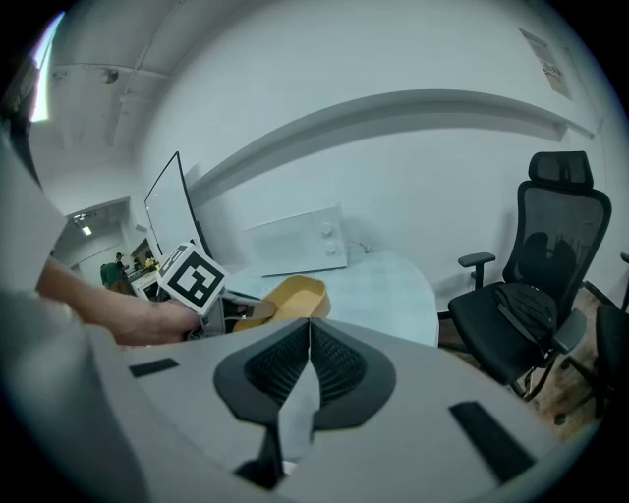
1. Distance of the point at <323, 301> from the lens? No need to be exact. Answer in a sentence.
From the look of it, the point at <323, 301> is 22 centimetres from the camera.
2. Distance of the point at <336, 306> from the lens? No need to be exact. Answer in a sentence.
From the look of it, the point at <336, 306> is 41 centimetres from the camera.
3. Distance of the point at <259, 252> from the lens? No need to be exact. Answer in a sentence.
From the look of it, the point at <259, 252> is 66 centimetres from the camera.
4. Distance of the point at <330, 235> from the lens? No need to be exact. Answer in a sentence.
From the look of it, the point at <330, 235> is 55 centimetres from the camera.
5. Distance of the point at <404, 140> from the lens? No need to be exact. Answer in a sentence.
From the look of it, the point at <404, 140> is 62 centimetres from the camera.
6. Distance of the point at <352, 269> from the lens? No need to be exact. Answer in a sentence.
From the look of it, the point at <352, 269> is 58 centimetres from the camera.
